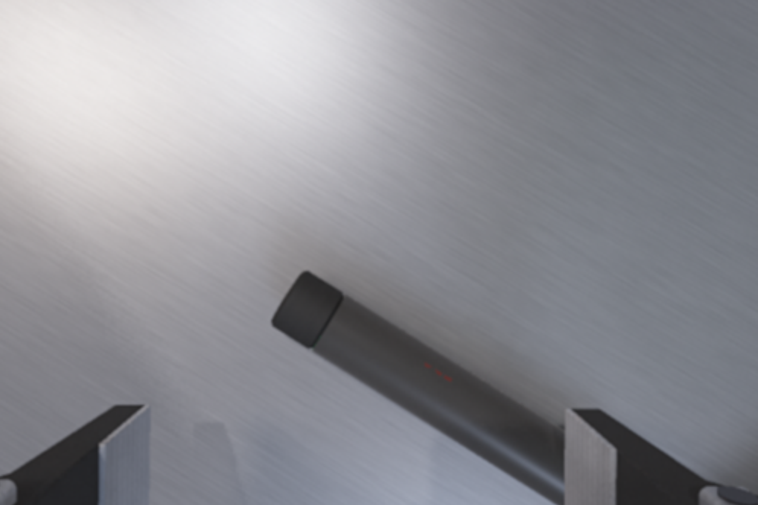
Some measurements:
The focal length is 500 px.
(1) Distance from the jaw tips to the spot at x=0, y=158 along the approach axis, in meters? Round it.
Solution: Approx. 0.03 m.
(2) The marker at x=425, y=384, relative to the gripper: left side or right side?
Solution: For the marker at x=425, y=384, it's right.
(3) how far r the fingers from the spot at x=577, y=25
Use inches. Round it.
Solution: 5 in in a straight line.
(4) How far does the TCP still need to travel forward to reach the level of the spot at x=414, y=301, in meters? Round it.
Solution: Looks like 0.03 m.
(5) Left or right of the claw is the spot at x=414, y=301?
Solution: The spot at x=414, y=301? right.
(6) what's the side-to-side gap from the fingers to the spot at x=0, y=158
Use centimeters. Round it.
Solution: 10 cm left, approximately.
